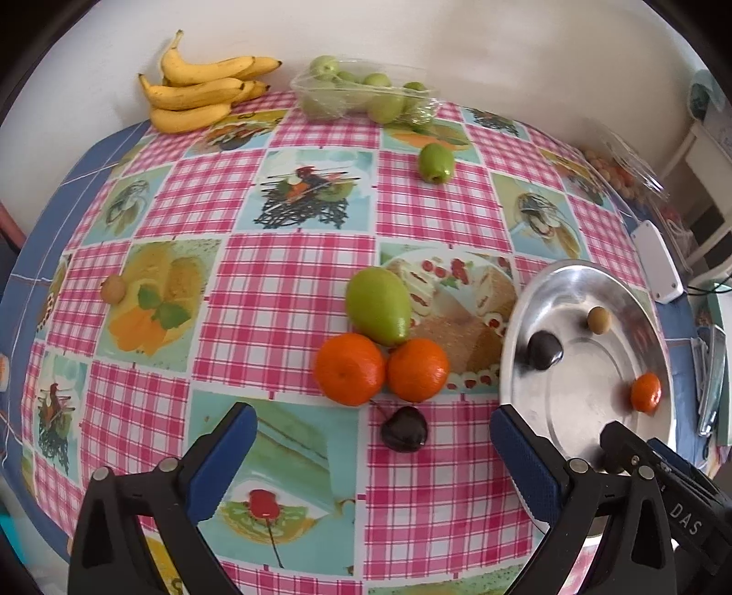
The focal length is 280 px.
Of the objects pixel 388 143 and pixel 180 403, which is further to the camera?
pixel 388 143

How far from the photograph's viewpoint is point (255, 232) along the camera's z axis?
0.690ft

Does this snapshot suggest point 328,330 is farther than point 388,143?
No

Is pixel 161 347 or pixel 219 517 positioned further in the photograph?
pixel 161 347

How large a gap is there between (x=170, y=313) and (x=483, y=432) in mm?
243

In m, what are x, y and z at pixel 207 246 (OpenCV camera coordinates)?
(-0.137, -0.063, 0.202)

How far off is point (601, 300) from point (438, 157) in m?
0.206

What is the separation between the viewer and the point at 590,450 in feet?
0.527

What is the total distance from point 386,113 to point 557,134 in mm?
349

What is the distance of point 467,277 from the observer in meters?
0.208

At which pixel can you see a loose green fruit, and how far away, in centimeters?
[436,163], 22.1 centimeters

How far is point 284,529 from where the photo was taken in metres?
0.131

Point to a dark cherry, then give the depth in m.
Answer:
(405, 429), 0.146 m

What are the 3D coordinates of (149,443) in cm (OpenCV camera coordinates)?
(-15.7, 8.6, 13.9)

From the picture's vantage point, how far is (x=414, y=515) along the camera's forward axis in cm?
14.2

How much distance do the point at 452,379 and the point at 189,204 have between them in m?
0.286

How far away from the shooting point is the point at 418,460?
157mm

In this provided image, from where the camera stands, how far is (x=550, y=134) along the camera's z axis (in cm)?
35.1

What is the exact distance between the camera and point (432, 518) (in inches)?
5.57

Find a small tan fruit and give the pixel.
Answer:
[113, 288]
